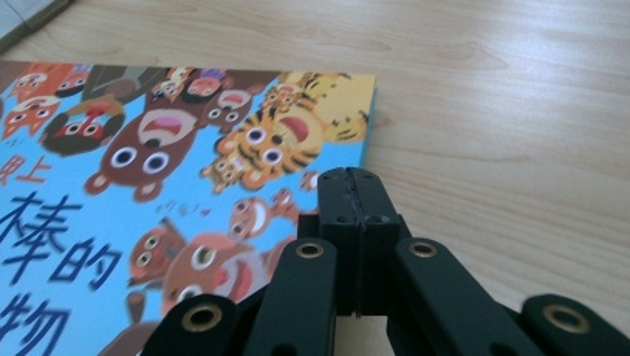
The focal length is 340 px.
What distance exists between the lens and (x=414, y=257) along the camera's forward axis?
6.6 centimetres

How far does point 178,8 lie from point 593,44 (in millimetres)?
290

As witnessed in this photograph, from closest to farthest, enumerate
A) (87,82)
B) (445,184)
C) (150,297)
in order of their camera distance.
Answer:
(150,297) < (445,184) < (87,82)

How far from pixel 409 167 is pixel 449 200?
0.077ft

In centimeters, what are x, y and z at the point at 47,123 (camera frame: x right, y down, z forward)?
(-14.6, -3.0, 18.4)

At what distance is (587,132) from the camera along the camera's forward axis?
0.505ft

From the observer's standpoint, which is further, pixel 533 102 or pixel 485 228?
pixel 533 102

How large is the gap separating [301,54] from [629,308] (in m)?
0.199

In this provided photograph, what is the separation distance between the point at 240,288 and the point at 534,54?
0.651 ft

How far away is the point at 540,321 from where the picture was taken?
51 millimetres

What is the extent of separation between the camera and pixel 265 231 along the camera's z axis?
0.130 metres

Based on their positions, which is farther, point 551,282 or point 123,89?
point 123,89

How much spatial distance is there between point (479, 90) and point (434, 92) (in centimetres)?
2.3

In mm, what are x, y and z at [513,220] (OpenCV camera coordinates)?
(81, 17, 136)

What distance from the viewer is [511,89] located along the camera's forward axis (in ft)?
0.575

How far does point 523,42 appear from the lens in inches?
7.65

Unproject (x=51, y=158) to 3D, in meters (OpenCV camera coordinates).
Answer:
(-0.131, -0.010, 0.167)

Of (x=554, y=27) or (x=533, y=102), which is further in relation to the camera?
(x=554, y=27)

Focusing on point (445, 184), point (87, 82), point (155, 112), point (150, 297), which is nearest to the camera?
point (150, 297)

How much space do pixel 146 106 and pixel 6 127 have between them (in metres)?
0.079

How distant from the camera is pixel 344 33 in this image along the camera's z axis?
223 mm

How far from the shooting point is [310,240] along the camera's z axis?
7.1 centimetres

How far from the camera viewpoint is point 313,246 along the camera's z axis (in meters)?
0.069
